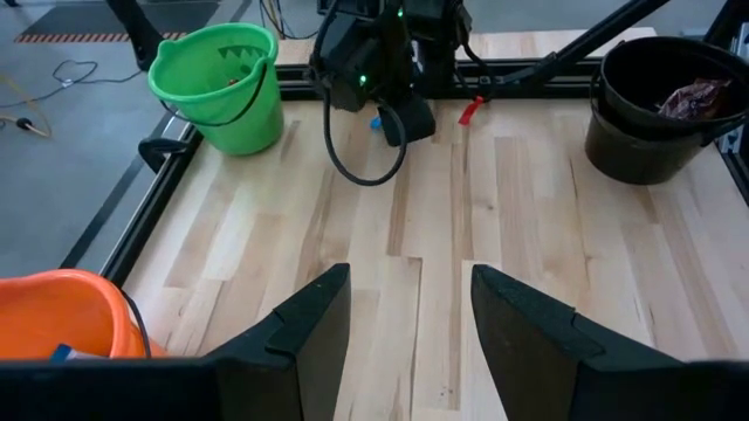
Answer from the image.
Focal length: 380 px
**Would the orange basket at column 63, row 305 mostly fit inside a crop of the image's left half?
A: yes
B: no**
A

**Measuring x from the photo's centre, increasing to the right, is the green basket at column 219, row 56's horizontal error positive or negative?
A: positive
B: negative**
B

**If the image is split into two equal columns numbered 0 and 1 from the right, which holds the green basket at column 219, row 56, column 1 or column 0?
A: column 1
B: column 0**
A

